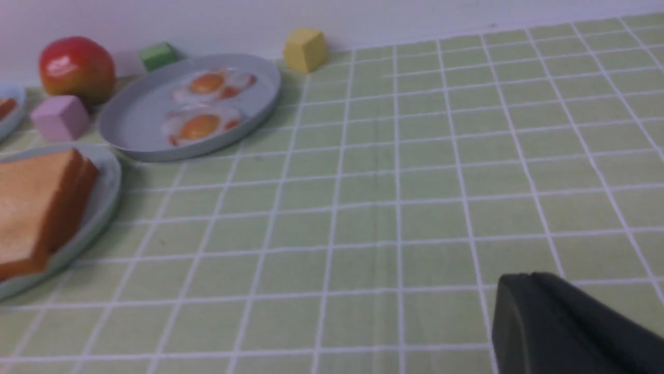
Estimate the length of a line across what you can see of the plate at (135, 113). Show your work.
Actual size: about 18.4 cm
Opposite edges: (103, 137), (280, 78)
Apparent size = sqrt((280 - 103)^2 + (137 - 78)^2) = 187 px
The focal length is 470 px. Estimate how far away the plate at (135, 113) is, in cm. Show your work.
Distance from the camera = focal length * actual size / apparent size = 470 * 18.4 / 187 = 46.2 cm
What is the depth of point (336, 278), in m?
0.303
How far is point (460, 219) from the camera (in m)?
0.327
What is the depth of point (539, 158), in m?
0.362
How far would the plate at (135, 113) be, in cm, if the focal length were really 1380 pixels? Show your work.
Distance from the camera = focal length * actual size / apparent size = 1380 * 18.4 / 187 = 135.8 cm
